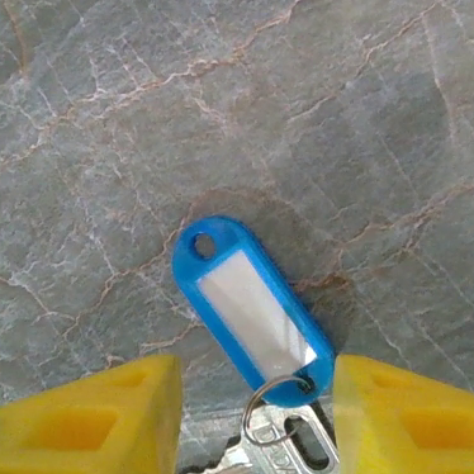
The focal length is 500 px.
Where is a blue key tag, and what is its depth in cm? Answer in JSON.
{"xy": [224, 274], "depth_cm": 11.6}
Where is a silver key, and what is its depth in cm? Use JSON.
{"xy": [275, 467], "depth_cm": 12.0}
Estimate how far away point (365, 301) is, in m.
0.110
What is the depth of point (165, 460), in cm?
8.0
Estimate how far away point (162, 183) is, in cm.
11.7
